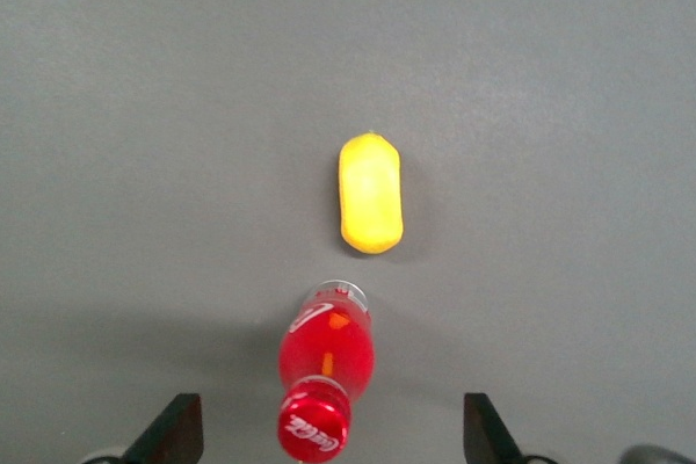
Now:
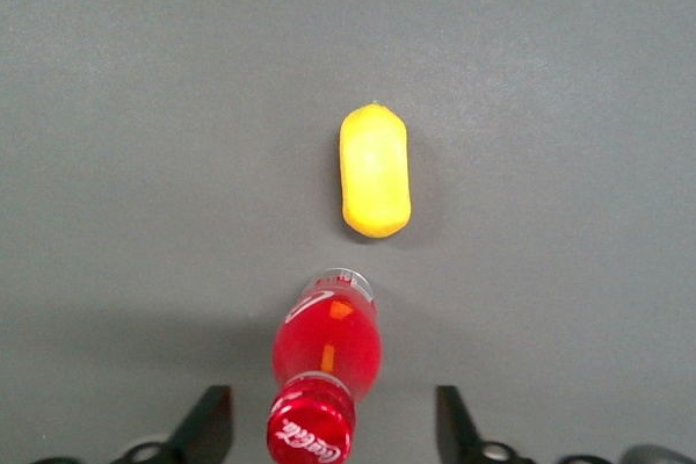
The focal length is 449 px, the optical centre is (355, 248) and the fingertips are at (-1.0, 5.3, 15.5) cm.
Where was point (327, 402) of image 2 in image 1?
[327, 401]
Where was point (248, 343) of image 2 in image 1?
[254, 348]
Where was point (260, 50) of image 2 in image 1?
[267, 81]
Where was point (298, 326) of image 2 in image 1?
[302, 335]
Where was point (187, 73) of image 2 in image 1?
[198, 101]
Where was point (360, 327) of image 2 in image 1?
[355, 336]
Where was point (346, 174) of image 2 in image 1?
[344, 197]
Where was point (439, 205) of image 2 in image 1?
[429, 224]
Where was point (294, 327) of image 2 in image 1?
[298, 336]
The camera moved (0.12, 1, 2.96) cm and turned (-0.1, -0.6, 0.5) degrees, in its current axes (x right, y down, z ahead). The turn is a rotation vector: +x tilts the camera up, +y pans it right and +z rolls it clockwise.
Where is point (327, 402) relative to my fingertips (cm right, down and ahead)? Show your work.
Same point in image 1: (327, 401)
Lens distortion: small
Corrected for the turn = (327, 401) rotated by (0.1, 0.6, -0.5) degrees = (333, 400)
Disparity in x = 333 - 327 = 6 px, too small to triangulate
Depth: about 13.5 cm
Right of the camera = (x - centre x) * depth / focal length = (327 - 355) * 13.5 / 449 = -0.8 cm
Down from the camera = (y - centre y) * depth / focal length = (402 - 248) * 13.5 / 449 = 4.6 cm
From the fingertips = (right, down, depth) - fingertips = (-0.8, 4.6, 13.5) - (-1.0, 5.3, 15.5) = (0.2, -0.7, -2.0) cm
Would the fingertips close on that exact spot? yes
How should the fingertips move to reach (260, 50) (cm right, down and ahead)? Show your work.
Same point in image 1: (267, 81)
Lens distortion: small
Corrected for the turn = (267, 81) rotated by (0.1, 0.6, -0.5) degrees = (270, 81)
Disparity in y = 81 - 50 = 31 px
Pixels from centre = 81 - 248 = -167 px
Depth = (focal length * move down - pixels from centre * move ahead) / disparity = (449 * 1 - (-167) * 2.96) / 31 = (449 - (-494.32)) / 31 = 943.32 / 31 = 30.4 cm
Right of the camera: about -6.5 cm
Down from the camera: about -13.6 cm
From the fingertips = (right, down, depth) - fingertips = (-6.5, -13.6, 30.4) - (-1.0, 5.3, 15.5) = (-5.5, -18.9, 14.9) cm
Would the fingertips close on that exact spot? no
